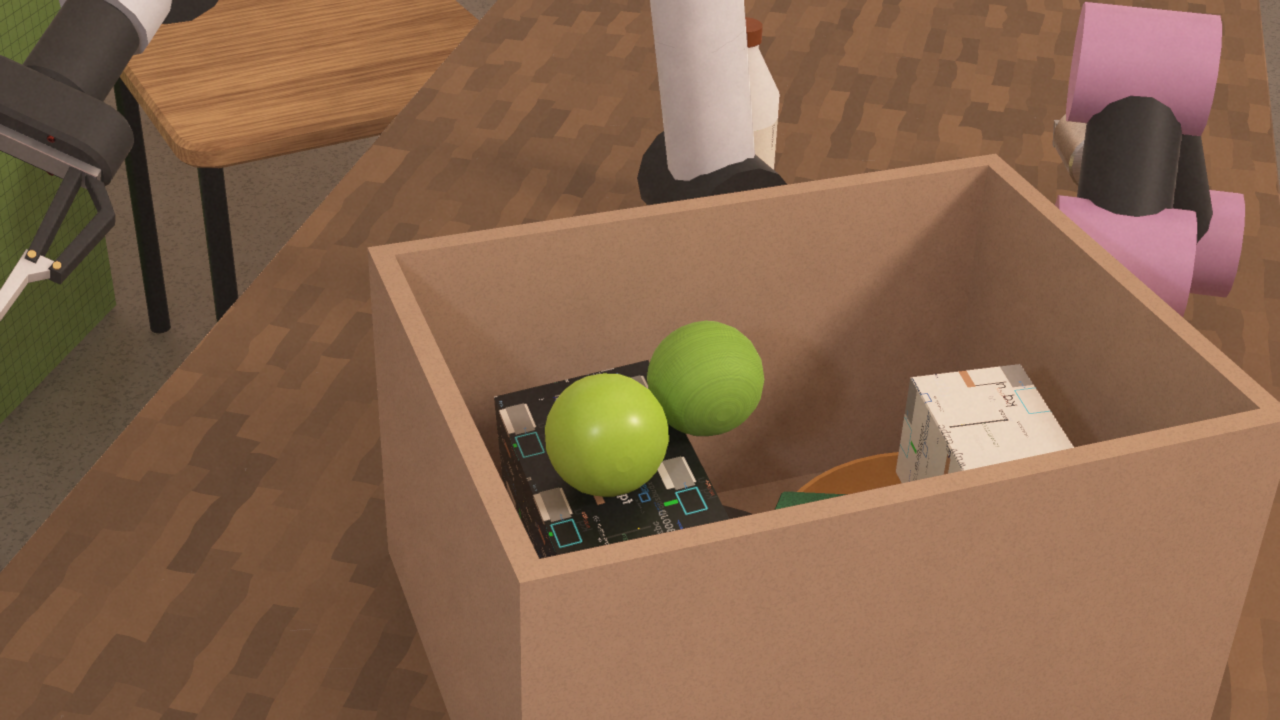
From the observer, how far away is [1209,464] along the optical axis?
2.821 ft

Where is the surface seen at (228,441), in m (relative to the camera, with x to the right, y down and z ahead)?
(-0.281, 0.056, 1.192)

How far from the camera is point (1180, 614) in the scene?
0.917 m

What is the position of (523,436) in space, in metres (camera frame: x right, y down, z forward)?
(-0.064, 0.042, 0.966)

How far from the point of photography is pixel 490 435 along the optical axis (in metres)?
1.064

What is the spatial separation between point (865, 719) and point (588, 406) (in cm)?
21.0

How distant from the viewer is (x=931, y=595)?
2.759 feet

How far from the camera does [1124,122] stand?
107.8 cm

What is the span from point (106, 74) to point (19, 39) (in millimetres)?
1197

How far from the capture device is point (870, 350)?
1.133 metres

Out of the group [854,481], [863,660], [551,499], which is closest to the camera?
[863,660]

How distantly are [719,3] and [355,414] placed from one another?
389 mm

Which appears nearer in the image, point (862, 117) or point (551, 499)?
point (551, 499)

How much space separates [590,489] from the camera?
2.971ft

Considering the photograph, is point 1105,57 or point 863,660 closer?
point 863,660

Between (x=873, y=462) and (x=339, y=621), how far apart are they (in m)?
0.337

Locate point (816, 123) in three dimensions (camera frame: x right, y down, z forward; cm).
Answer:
(16.5, -22.1, 163.0)

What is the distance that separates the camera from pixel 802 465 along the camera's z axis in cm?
116.7

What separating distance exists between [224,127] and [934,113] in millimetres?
786

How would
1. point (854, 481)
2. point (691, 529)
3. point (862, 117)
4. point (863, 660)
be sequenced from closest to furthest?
1. point (691, 529)
2. point (863, 660)
3. point (854, 481)
4. point (862, 117)

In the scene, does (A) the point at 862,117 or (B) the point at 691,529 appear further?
(A) the point at 862,117

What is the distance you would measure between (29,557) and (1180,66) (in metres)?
0.772

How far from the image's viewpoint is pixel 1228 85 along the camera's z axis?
5.664 ft
